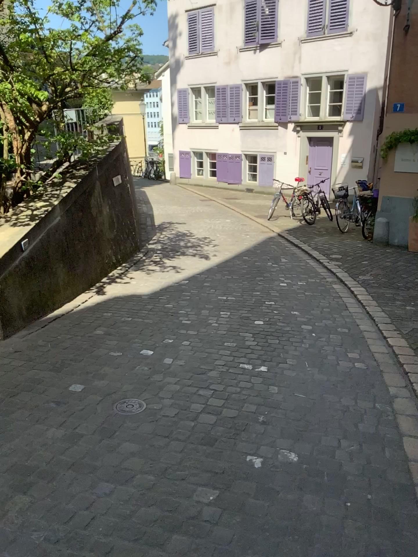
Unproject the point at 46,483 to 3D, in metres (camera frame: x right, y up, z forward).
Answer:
(-0.72, -0.91, 2.03)

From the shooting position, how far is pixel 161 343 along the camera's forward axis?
148 inches

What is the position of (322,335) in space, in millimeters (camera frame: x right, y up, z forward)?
(1005, -521, 4133)

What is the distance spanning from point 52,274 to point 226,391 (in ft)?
7.71

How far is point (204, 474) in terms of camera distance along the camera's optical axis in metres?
2.13

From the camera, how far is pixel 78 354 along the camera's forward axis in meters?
3.44

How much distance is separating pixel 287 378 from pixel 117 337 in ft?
4.80

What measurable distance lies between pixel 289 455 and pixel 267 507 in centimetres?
41

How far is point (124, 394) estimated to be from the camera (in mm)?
2867

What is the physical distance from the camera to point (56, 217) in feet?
14.9

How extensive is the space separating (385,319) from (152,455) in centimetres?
312

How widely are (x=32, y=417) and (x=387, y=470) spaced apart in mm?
1867

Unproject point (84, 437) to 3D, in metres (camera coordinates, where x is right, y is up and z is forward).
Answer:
(-0.64, -0.83, 2.38)

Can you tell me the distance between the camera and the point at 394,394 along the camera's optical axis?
3.04 m

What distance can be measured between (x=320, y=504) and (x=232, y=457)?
1.57 feet

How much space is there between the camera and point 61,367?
3197 mm

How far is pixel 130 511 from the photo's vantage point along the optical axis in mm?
1881

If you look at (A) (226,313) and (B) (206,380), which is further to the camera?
(A) (226,313)

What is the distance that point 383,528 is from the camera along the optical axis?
184cm
